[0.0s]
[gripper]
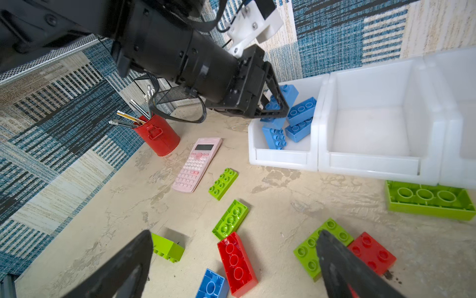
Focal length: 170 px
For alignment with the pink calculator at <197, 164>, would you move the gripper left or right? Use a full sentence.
Relative to the end effector, the pink calculator at <197, 164> falls on the left.

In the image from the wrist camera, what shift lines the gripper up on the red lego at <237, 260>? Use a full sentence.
The in-plane displacement between the gripper axis and the red lego at <237, 260> amounts to 0.5 centimetres right and 14.4 centimetres down.

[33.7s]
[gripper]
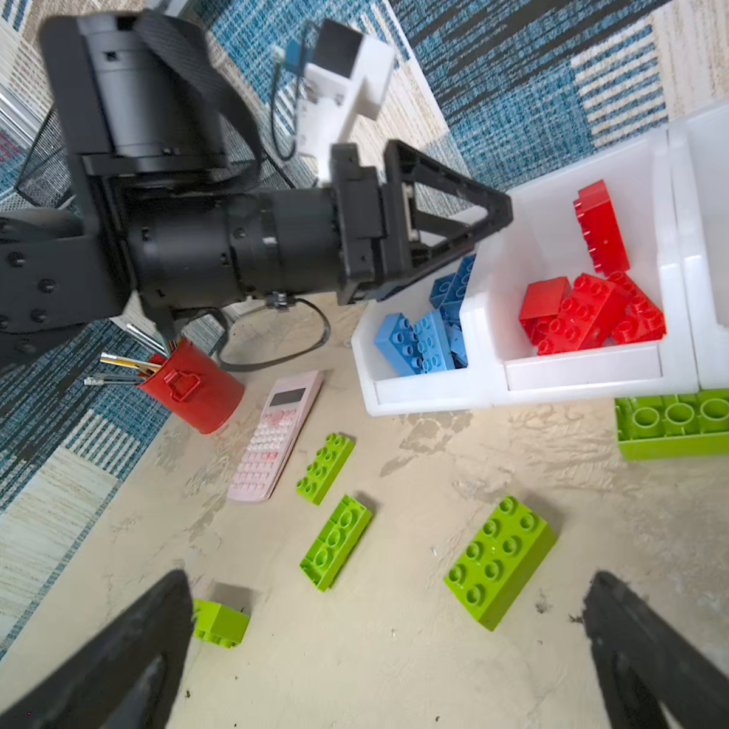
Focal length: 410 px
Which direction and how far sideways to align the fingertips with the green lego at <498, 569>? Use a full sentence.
Compared with the fingertips, the green lego at <498, 569> sits off to the side by 6.2 centimetres right.

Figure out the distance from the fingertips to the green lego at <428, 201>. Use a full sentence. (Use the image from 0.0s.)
Measured from the fingertips, the green lego at <428, 201> is 23.1 centimetres away.

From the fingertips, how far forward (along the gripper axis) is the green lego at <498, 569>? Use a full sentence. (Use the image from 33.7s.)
In the gripper's forward direction, the gap from the tips to the green lego at <498, 569> measures 9.1 centimetres.

